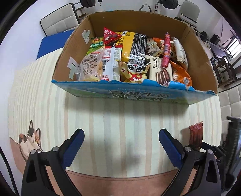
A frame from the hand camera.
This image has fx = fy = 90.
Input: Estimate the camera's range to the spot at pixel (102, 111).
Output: It's 8.7 in away.
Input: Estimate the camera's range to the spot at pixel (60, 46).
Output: It's 20.9 in away.
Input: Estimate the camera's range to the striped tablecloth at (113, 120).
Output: It's 8.5 in away.
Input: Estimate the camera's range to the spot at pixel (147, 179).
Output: It's 6.9 in away.
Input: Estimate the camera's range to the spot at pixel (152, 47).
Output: It's 8.3 in away.
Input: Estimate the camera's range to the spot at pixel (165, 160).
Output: It's 7.3 in away.
